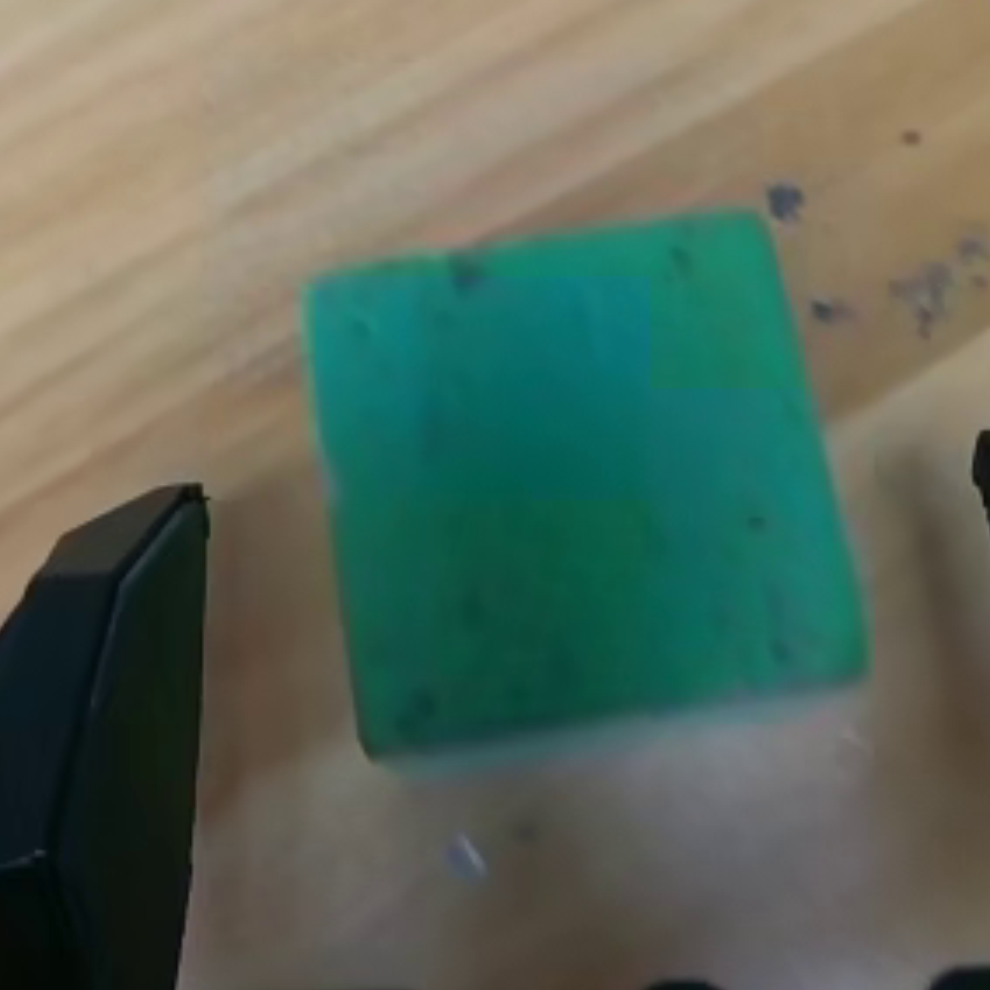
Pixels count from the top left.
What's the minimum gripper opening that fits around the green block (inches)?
1.5 inches

